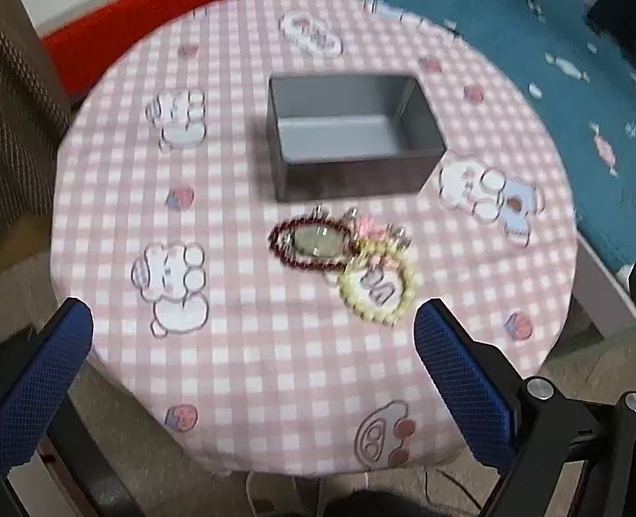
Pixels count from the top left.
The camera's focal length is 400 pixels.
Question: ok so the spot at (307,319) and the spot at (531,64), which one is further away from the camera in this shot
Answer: The spot at (531,64) is further.

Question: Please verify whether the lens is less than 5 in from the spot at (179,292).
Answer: Nope

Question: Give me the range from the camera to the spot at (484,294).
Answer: Approximately 13.9 in.

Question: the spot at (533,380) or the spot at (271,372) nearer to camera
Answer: Should be the spot at (533,380).

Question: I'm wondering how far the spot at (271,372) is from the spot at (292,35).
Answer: Somewhere around 15.1 in.

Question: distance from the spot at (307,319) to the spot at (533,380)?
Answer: I'd say 9.8 in.

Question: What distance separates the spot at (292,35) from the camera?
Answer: Somewhere near 17.3 in.

